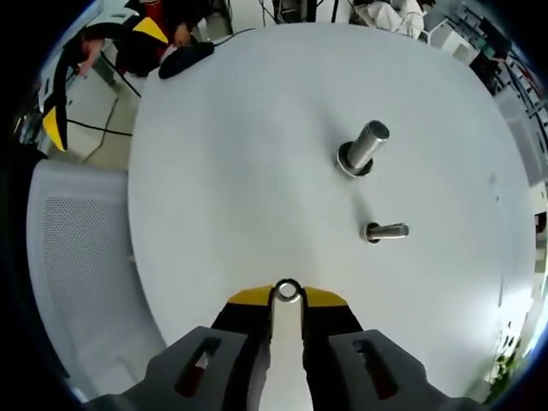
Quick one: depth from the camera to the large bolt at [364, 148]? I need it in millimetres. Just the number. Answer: 115
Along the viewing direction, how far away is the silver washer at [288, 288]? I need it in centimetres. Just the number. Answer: 12.5
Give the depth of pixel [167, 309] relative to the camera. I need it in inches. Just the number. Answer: 5.8
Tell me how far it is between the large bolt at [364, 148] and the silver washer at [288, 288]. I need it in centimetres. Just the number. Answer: 11.6
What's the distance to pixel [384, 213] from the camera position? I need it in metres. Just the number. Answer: 0.154
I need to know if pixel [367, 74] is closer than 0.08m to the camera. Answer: no
